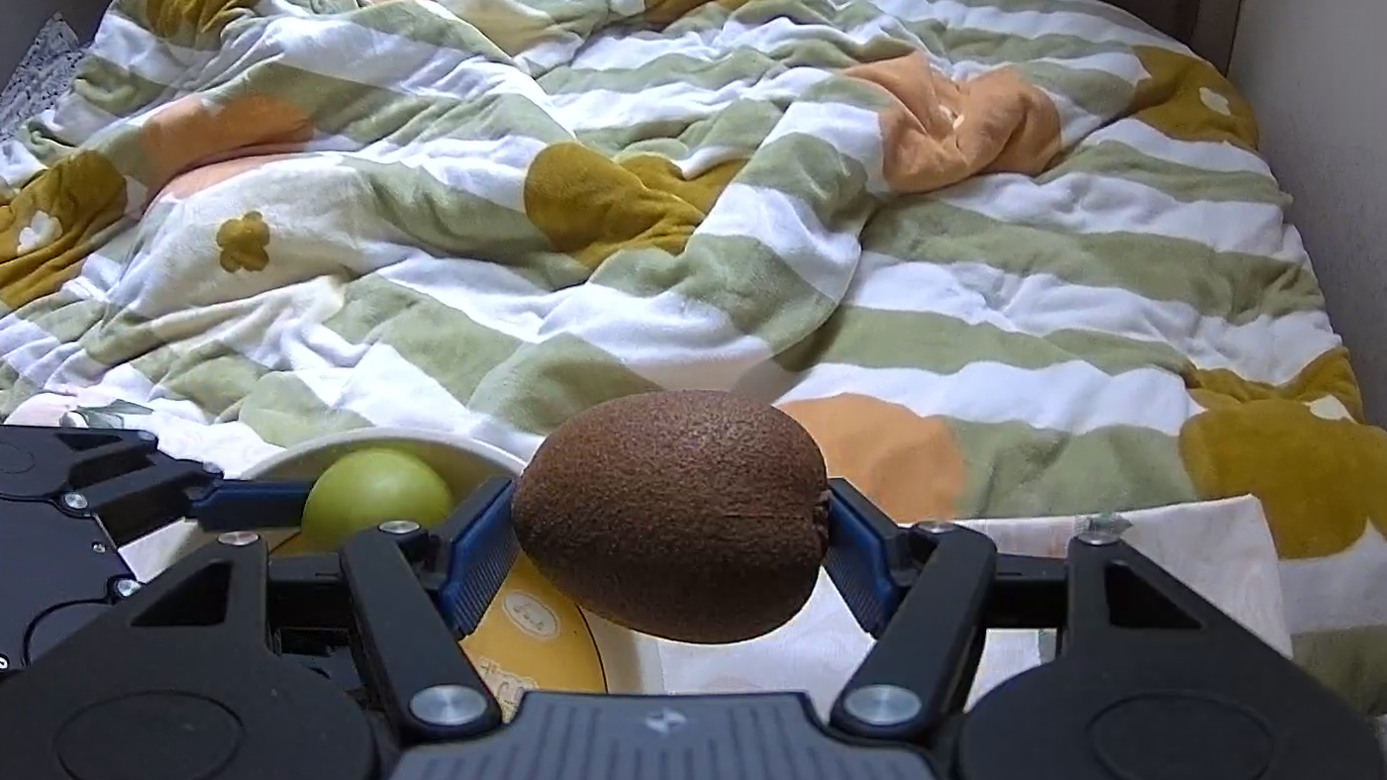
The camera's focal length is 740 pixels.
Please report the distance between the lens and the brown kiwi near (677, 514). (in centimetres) 11.1
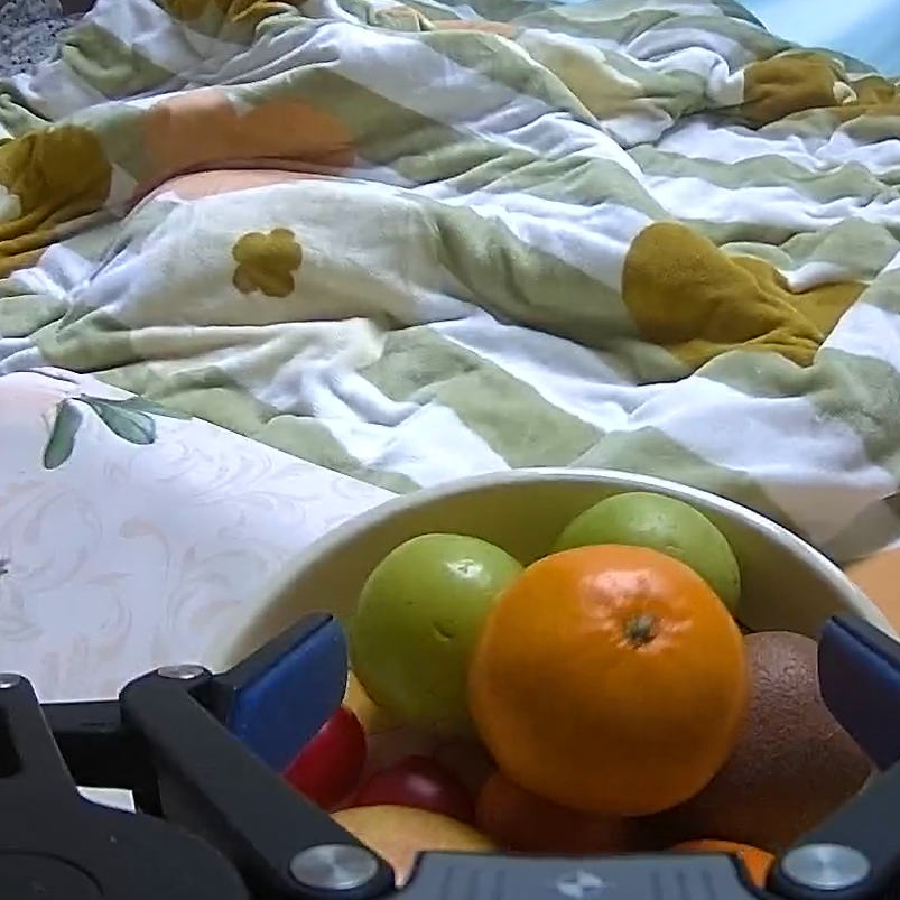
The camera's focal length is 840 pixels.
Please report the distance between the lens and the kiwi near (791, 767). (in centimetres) 17.5
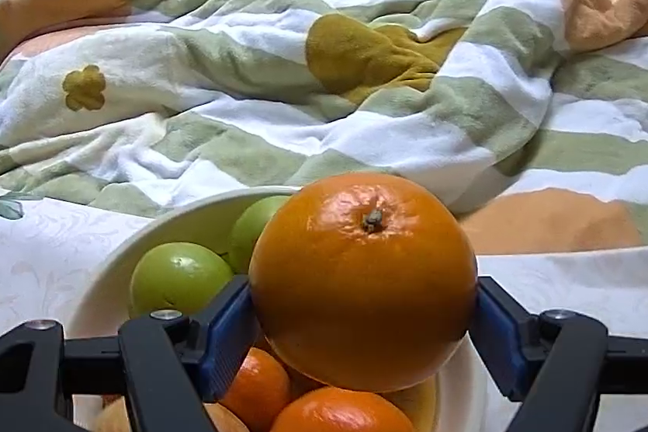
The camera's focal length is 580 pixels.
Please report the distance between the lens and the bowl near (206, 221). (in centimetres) 28.3
